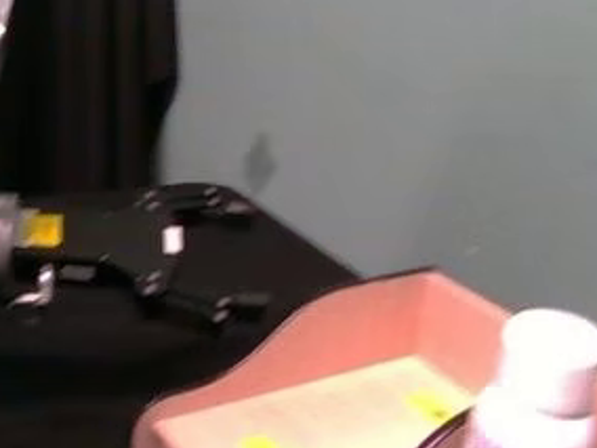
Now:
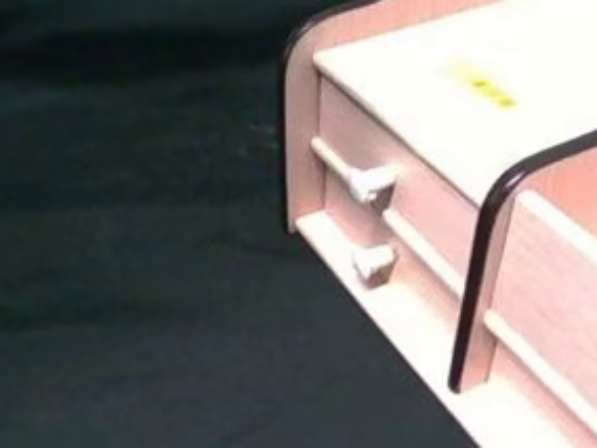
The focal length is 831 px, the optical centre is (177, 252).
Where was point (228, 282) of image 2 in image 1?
out of view
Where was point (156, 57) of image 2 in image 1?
[32, 383]
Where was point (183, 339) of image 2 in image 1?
out of view
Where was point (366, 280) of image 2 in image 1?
out of view
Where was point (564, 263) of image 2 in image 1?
out of view
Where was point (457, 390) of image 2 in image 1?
out of view
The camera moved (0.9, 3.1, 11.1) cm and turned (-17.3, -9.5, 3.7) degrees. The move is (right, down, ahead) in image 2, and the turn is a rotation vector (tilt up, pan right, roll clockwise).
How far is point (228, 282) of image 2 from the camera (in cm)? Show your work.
In image 1: out of view, so can't triangulate
Estimated depth: about 34.1 cm
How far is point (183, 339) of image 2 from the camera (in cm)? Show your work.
In image 1: out of view, so can't triangulate
Estimated depth: about 32.0 cm
